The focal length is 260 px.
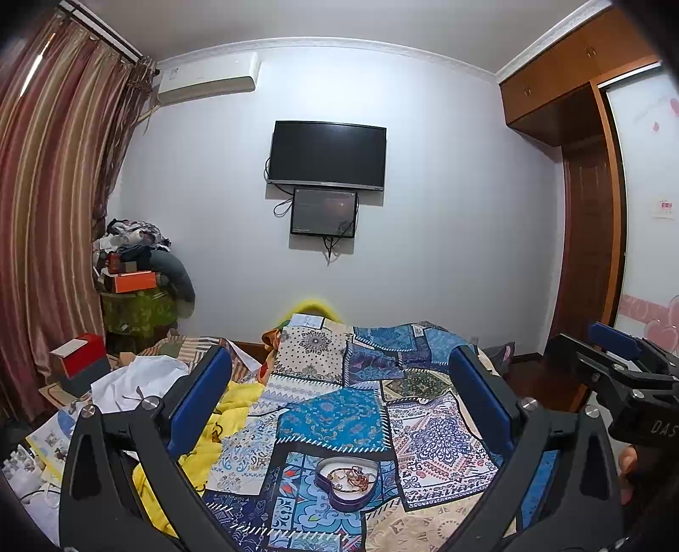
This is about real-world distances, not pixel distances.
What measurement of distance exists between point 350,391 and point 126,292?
4.555 ft

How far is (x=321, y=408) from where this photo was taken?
50.9 cm

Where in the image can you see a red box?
(79, 359)

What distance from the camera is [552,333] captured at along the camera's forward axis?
5.607ft

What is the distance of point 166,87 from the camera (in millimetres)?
1292

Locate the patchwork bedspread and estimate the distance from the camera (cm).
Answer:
(335, 412), 50.6 cm

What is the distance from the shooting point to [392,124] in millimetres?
1565

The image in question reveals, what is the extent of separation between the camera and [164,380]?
28.13 inches

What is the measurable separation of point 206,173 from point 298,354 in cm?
145.4

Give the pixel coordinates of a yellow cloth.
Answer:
(225, 408)

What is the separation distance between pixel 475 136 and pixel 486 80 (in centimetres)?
66.7

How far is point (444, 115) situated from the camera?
1565 mm

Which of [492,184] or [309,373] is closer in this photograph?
[309,373]

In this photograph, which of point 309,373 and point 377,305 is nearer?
point 309,373

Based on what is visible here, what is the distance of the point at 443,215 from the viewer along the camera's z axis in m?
1.665

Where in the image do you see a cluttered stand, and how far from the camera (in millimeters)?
(136, 297), 1170 millimeters

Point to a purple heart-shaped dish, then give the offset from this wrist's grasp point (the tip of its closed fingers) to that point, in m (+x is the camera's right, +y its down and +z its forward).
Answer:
(347, 483), offset (0.010, 0.279, 0.168)

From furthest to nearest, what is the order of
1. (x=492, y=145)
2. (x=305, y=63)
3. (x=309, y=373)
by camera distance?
(x=492, y=145) → (x=305, y=63) → (x=309, y=373)

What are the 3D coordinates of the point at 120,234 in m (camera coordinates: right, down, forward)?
(-1.459, -0.260, 1.257)

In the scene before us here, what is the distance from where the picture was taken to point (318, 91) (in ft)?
4.948

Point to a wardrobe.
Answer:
(594, 238)

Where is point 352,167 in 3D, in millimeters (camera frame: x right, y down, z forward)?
(70, -659, 1532)

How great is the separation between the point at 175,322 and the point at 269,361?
4.087 feet
